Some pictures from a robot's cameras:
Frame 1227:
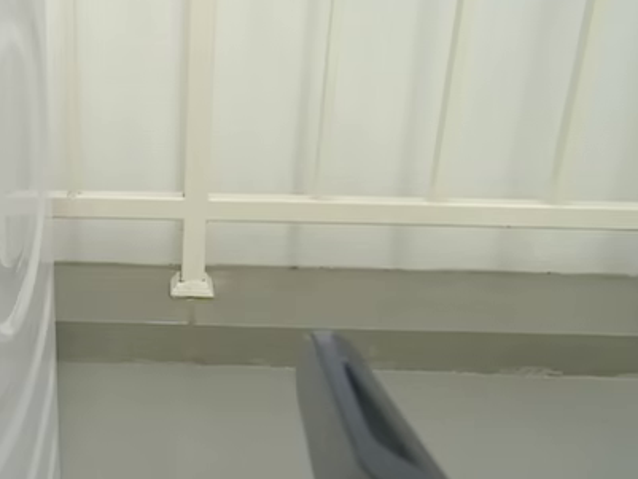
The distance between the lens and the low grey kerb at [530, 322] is 140 cm.
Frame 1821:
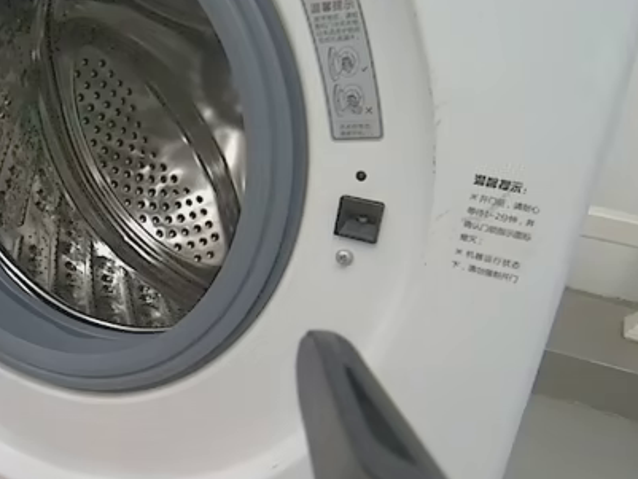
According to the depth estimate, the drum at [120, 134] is 86 cm from the camera.
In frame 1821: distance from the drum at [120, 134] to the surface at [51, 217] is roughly 13 cm
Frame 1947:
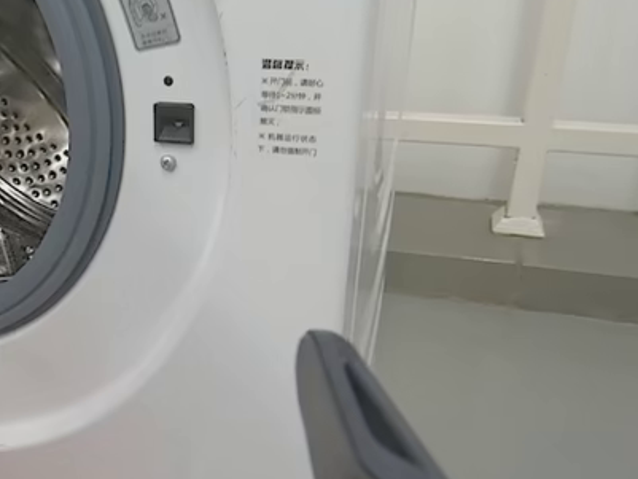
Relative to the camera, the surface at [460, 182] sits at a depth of 145 cm.
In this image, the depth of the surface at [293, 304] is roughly 43 cm.
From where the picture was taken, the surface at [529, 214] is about 135 cm away.
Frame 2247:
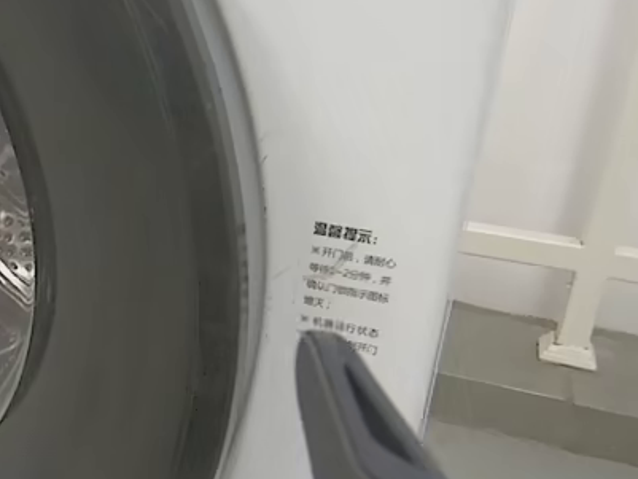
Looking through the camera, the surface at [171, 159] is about 25 cm away.
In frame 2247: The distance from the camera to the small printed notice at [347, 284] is 29 cm.
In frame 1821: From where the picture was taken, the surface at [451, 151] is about 38 cm away.
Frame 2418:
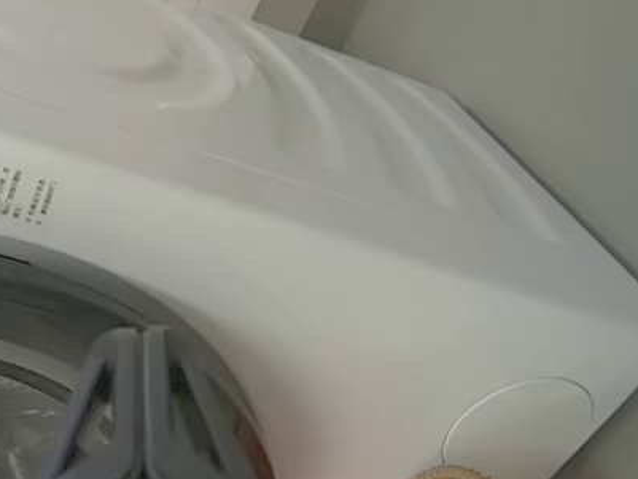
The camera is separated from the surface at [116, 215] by 43 cm.
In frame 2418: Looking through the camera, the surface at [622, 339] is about 57 cm away.
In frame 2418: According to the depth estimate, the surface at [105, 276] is 44 cm from the camera.
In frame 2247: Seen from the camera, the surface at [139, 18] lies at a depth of 24 cm.
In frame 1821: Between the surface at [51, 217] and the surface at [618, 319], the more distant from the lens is the surface at [618, 319].
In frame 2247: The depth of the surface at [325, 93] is 28 cm.
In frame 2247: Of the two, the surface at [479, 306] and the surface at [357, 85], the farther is the surface at [479, 306].
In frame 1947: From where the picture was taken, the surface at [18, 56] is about 78 cm away.
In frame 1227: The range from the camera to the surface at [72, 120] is 129 cm.
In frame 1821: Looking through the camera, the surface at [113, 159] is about 86 cm away.
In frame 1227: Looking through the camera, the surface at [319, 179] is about 141 cm away.
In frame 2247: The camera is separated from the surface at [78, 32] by 25 cm.
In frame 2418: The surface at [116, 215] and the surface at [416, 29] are 78 cm apart.
